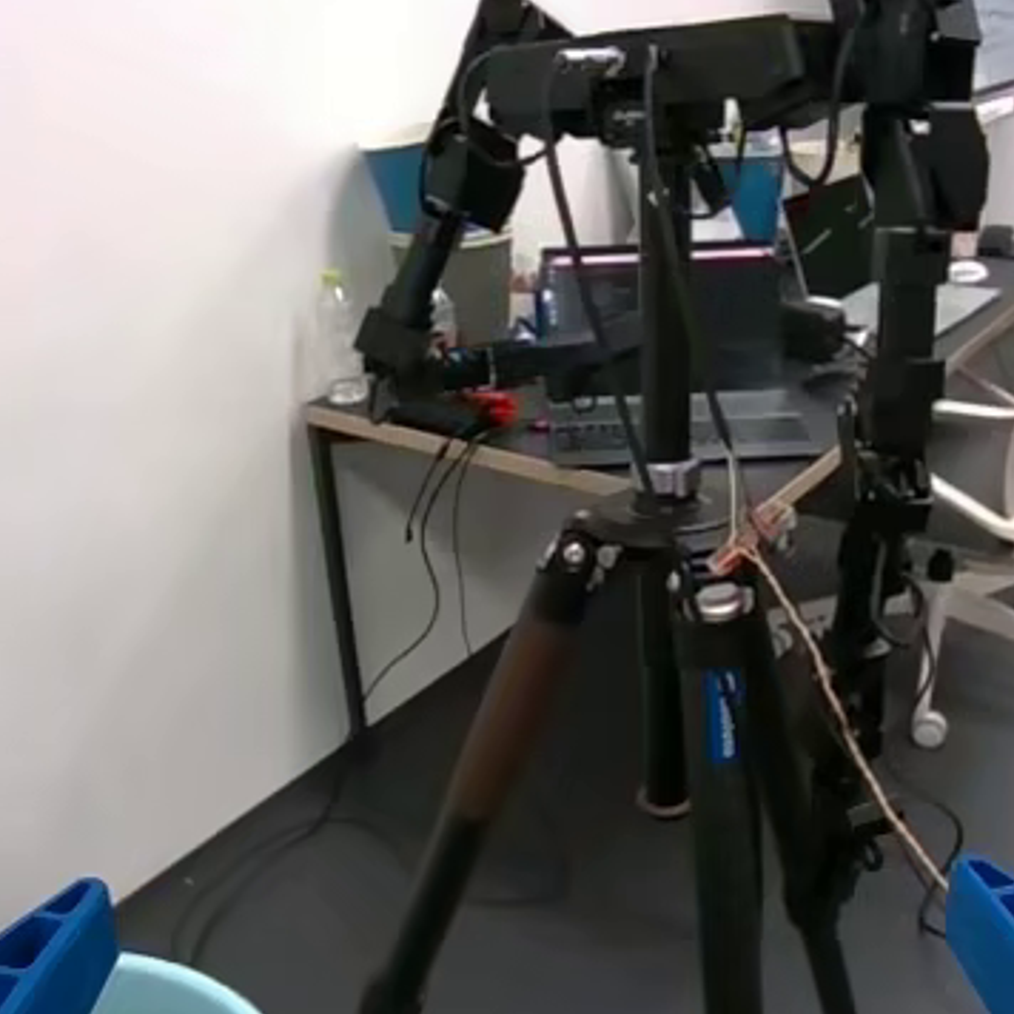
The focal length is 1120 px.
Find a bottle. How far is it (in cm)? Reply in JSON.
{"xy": [328, 320], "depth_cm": 176.2}
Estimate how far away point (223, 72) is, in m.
1.50
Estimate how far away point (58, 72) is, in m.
1.32
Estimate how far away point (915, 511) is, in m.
0.62
